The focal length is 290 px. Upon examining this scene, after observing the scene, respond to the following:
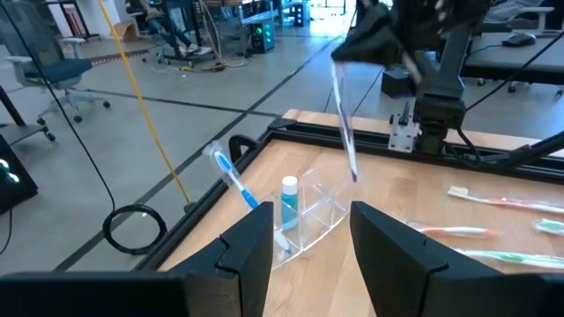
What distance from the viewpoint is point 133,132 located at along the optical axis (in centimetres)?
267.5

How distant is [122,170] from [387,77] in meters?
2.630

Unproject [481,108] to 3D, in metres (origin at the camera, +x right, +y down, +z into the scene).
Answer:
(1.812, -0.484, 2.596)

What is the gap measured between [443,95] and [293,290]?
0.444m

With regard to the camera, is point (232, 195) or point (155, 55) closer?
point (232, 195)

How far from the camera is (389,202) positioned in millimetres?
511

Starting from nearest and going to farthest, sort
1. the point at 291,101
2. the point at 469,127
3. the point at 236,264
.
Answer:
the point at 236,264
the point at 469,127
the point at 291,101

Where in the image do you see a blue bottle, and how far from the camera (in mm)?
(288, 205), 442 mm

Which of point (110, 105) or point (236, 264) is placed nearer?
point (236, 264)

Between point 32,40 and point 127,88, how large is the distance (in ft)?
3.486

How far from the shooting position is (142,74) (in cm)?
417.7

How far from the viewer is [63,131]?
9.080 ft

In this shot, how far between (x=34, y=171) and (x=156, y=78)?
2.170 m

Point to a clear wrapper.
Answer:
(343, 123)

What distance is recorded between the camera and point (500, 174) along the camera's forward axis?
552 millimetres

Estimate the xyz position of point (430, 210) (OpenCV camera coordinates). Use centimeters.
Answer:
(25.1, 8.5, 48.7)

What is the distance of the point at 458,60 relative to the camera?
544 millimetres

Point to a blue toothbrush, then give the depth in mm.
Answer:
[234, 180], 379 mm

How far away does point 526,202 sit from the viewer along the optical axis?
48.6 cm

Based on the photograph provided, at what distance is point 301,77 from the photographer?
12.047 feet
